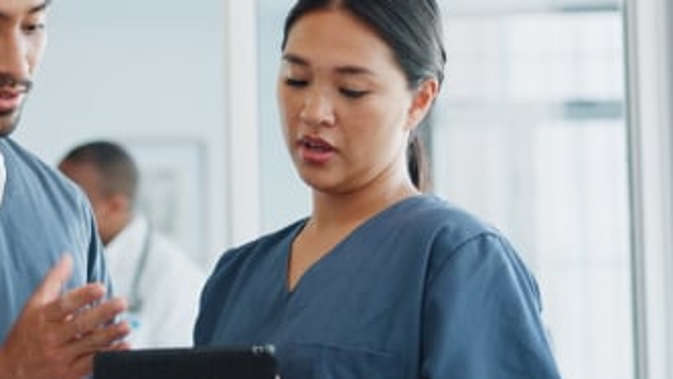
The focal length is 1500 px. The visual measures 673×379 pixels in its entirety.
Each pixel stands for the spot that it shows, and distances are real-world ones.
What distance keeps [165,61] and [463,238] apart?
5994 mm

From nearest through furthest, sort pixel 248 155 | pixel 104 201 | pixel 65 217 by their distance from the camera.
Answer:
pixel 65 217 → pixel 248 155 → pixel 104 201

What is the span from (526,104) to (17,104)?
1562 mm

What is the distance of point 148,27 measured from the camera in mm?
7249

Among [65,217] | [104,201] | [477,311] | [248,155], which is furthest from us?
[104,201]

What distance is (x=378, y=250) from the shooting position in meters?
1.49

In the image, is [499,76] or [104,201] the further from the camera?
[104,201]

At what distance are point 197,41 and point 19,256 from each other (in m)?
5.80

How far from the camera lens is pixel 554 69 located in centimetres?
296

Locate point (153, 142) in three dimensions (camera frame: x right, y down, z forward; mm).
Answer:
(-891, -226, 7281)

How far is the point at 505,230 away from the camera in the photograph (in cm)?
294

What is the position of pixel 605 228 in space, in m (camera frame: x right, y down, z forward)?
(0.52, 0.08, 2.95)

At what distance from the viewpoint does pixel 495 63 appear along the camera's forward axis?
2.94m

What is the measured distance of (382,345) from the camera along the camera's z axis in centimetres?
144

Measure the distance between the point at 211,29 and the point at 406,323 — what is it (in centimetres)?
604

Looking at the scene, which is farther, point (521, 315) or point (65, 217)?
point (65, 217)

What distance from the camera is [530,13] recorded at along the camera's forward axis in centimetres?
295

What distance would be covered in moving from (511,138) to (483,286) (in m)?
1.55

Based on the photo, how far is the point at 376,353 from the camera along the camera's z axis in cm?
143

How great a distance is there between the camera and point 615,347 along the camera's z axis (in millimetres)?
2929

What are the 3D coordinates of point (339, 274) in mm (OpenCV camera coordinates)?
(3, 85, 1506)

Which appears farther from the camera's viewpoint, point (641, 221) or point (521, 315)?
point (641, 221)

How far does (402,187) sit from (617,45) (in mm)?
1502
